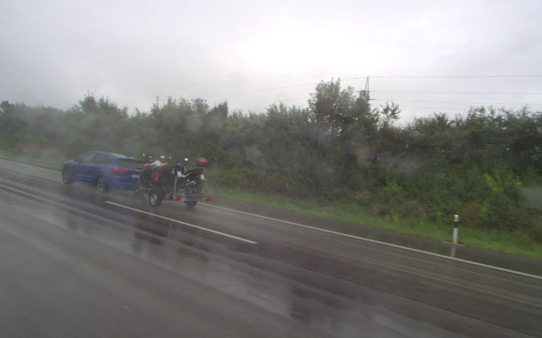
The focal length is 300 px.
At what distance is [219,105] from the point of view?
93.0 ft

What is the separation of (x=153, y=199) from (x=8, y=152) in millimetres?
40564

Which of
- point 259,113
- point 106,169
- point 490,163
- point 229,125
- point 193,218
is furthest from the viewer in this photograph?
point 229,125

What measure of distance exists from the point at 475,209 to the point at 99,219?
15.2m

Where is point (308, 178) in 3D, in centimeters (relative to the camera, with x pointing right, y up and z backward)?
(243, -60, -1898)

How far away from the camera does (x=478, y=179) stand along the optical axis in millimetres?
14837

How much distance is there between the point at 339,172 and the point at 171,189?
12.0 metres

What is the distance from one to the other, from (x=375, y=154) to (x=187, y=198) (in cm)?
1411

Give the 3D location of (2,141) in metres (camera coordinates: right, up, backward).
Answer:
(-39.67, 3.84, -44.33)

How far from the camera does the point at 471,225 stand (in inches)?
529

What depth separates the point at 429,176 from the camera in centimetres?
1629

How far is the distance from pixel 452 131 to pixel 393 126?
11.3 feet

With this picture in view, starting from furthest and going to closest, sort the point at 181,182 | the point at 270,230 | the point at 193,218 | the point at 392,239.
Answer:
the point at 392,239, the point at 181,182, the point at 193,218, the point at 270,230

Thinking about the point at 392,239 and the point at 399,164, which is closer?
the point at 392,239

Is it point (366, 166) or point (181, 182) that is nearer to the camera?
point (181, 182)

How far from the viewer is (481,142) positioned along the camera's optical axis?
17273mm

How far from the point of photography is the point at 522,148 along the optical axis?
16.2m

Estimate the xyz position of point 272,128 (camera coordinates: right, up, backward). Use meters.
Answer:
(0.15, 3.10, -23.40)

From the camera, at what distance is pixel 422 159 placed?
59.8 ft

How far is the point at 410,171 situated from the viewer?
1705cm

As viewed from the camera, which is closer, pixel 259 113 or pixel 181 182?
pixel 181 182

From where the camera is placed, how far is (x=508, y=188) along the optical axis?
14100 millimetres

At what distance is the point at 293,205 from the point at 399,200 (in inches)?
223
